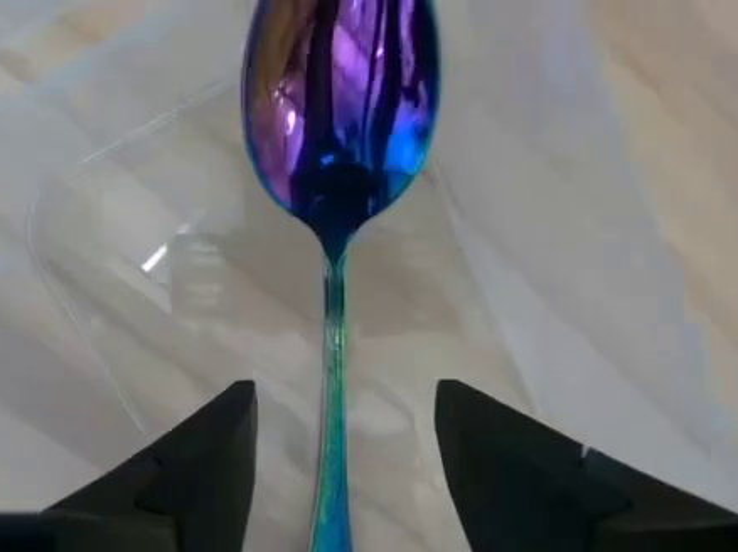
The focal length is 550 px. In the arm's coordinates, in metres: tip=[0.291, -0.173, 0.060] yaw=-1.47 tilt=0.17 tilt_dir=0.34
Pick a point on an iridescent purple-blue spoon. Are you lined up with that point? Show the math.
Iridescent purple-blue spoon: at (339, 118)
Where the gripper would land: (346, 329)
Error right in the image ≈ -0.004 m
Error up in the image ≈ 0.056 m
Image right, in the arm's axes = (cos(yaw), sin(yaw)) = (cos(-1.47), sin(-1.47)) = (0.101, -0.995)
Image up, in the arm's axes = (-sin(yaw), cos(yaw)) = (0.995, 0.101)
Move = error right × image right + error up × image up = -0.004 × (0.101, -0.995) + 0.056 × (0.995, 0.101) = (0.055, 0.010) m
New position = tip + move = (0.291, -0.173) + (0.055, 0.010) = (0.346, -0.163) m
Distance to move = √(0.055² + 0.010²) = 0.056 m
Lined up (within 0.02 m)? 0.056 ≥ 0.02, so no
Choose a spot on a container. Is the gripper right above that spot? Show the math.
Container: at (275, 253)
Where the gripper would land: (346, 329)
Error right in the image ≈ -0.023 m
Error up in the image ≈ 0.022 m
Image right, in the arm's axes = (cos(yaw), sin(yaw)) = (cos(-1.47), sin(-1.47)) = (0.101, -0.995)
Image up, in the arm's axes = (-sin(yaw), cos(yaw)) = (0.995, 0.101)
Move = error right × image right + error up × image up = -0.023 × (0.101, -0.995) + 0.022 × (0.995, 0.101) = (0.020, 0.025) m
New position = tip + move = (0.291, -0.173) + (0.020, 0.025) = (0.311, -0.148) m
Distance to move = √(0.020² + 0.025²) = 0.032 m
Lined up (within 0.02 m)? 0.032 ≥ 0.02, so no
